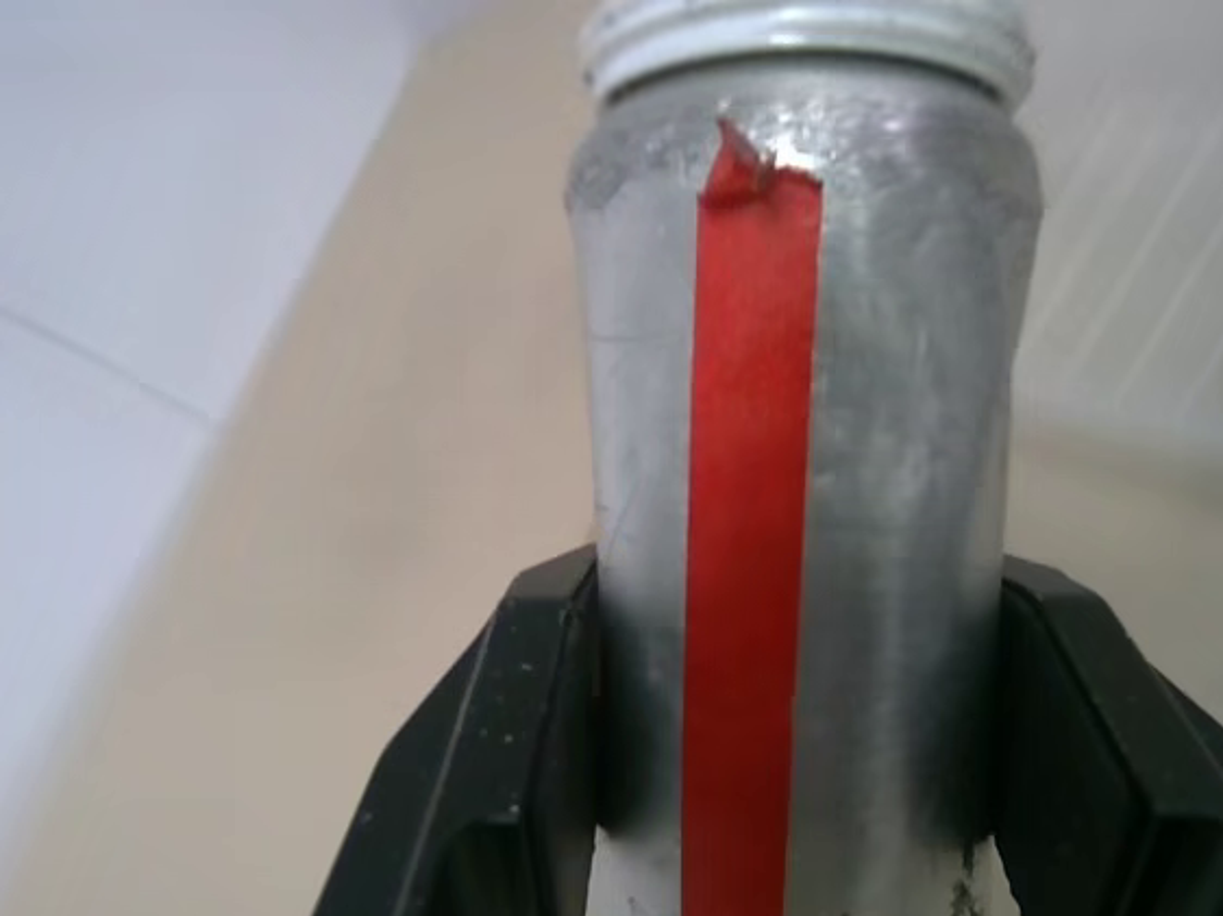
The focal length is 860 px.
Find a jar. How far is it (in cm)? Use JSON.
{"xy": [797, 455], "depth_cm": 6.6}
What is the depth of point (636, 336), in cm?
7.1
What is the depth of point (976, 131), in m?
0.07
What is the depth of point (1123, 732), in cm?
6.3
